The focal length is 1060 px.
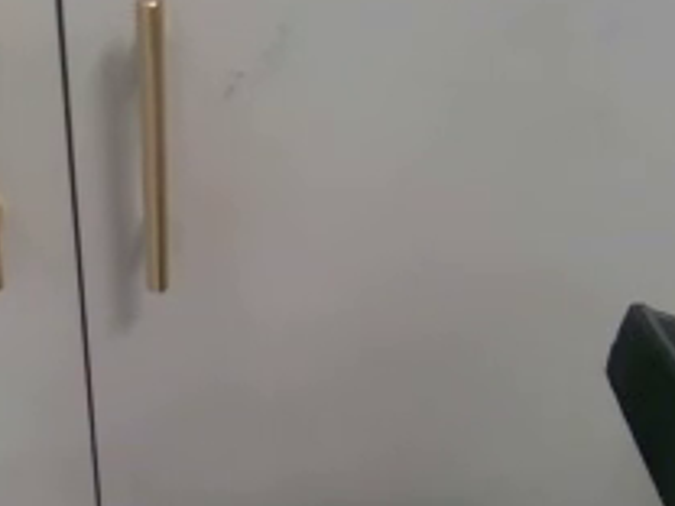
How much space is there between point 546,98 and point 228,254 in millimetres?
154

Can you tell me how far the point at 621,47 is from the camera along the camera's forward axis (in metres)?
0.470

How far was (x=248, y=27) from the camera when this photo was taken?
436mm

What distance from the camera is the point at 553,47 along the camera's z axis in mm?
464

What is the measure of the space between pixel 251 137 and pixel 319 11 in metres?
0.062

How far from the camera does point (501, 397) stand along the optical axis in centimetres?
59.2

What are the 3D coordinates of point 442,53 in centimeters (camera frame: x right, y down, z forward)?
(4.0, -8.0, 45.8)

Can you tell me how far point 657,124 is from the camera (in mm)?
496

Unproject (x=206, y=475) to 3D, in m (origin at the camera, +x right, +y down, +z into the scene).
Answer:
(-0.077, 0.128, 0.604)

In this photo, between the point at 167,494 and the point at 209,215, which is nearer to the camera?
the point at 209,215

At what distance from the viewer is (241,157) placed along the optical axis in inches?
18.64

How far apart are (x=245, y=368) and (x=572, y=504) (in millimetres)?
238

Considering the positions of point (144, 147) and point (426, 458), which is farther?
point (426, 458)

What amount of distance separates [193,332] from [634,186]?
0.216m

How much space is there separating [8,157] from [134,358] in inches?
5.27

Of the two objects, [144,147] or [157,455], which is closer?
[144,147]

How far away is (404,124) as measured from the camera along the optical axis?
0.476 m

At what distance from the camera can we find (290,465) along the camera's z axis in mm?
607

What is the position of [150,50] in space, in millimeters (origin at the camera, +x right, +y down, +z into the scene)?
(-73, -77, 409)

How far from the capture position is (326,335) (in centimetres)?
54.7

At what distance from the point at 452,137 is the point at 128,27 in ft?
0.490
